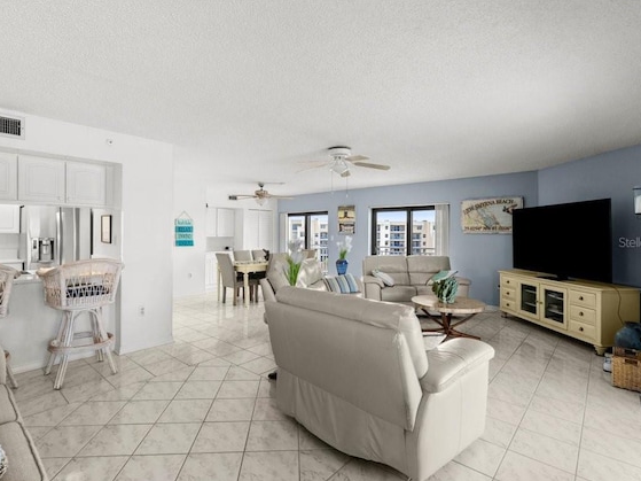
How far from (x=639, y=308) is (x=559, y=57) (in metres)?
3.34

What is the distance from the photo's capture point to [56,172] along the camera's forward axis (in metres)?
3.44

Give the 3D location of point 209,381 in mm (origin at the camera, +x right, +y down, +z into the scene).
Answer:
(-1003, 1270, 3092)

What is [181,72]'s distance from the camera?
93.1 inches

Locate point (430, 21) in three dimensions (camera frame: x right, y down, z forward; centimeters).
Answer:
(57, -113, 182)

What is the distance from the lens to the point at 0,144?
2989 mm

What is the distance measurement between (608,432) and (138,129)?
4727 mm

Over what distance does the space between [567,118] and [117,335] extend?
5061 millimetres

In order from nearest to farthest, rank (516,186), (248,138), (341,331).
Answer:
1. (341,331)
2. (248,138)
3. (516,186)

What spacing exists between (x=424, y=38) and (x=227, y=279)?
538 cm

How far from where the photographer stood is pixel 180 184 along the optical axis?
7.27m

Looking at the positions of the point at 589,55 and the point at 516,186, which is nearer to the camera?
the point at 589,55

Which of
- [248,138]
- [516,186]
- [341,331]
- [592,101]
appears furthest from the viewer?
[516,186]

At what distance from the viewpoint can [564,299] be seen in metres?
4.42

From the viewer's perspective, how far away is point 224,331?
15.5 feet

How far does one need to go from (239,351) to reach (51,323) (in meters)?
1.91

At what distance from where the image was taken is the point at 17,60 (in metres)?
2.18

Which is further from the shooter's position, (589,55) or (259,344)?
(259,344)

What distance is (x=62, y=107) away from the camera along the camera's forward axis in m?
2.96

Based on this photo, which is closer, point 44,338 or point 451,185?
point 44,338

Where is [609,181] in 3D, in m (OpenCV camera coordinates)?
(3.73, -0.76, 4.63)

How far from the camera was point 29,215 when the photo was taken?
3593 millimetres

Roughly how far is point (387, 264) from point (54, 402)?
4727mm
